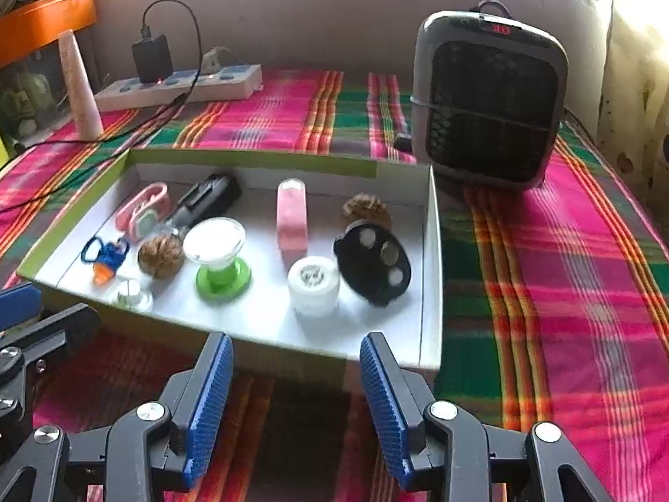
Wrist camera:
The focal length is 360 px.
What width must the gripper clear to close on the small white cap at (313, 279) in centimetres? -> Somewhere near 2.6 cm.
